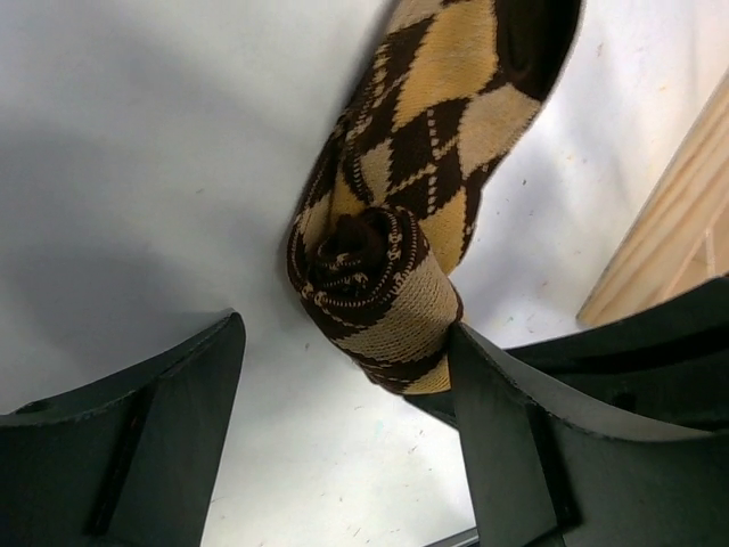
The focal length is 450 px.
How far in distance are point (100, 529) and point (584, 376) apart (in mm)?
150

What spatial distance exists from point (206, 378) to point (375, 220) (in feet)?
0.22

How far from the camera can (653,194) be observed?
1.235 feet

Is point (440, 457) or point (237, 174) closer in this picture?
point (237, 174)

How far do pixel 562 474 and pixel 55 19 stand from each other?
0.408 ft

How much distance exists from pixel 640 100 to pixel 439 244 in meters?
0.22

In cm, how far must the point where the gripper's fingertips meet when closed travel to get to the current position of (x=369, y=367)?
1.8

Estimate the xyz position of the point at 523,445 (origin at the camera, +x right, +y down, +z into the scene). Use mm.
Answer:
(29, 30, 79)

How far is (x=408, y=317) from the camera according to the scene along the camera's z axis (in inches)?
5.41

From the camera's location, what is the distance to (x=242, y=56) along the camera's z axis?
116mm

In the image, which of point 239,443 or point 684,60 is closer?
point 239,443

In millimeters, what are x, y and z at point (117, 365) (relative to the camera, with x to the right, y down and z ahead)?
(-73, 27, 132)

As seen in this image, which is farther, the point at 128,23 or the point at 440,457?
the point at 440,457

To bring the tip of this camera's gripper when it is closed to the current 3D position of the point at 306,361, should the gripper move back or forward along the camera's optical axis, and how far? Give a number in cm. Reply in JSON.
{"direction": "forward", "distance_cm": 3.7}

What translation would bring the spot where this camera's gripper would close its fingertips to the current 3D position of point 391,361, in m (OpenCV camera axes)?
(0.015, 0.011, 0.001)

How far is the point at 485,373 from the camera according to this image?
0.340ft

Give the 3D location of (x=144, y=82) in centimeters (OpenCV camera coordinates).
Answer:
(-5.2, -4.6, 10.4)

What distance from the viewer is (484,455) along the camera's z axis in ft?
0.34

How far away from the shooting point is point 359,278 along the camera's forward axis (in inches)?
5.29

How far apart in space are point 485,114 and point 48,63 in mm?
127

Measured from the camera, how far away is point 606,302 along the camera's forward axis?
0.38 m

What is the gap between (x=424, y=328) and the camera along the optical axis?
0.14 metres

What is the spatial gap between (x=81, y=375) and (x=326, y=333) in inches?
2.84

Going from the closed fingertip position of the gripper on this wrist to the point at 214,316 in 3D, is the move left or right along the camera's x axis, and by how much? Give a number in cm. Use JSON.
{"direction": "left", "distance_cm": 4.3}

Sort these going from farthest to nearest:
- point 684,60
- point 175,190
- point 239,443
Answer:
point 684,60, point 239,443, point 175,190

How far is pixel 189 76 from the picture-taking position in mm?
110

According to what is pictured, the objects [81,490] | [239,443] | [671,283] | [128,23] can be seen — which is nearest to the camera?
[81,490]
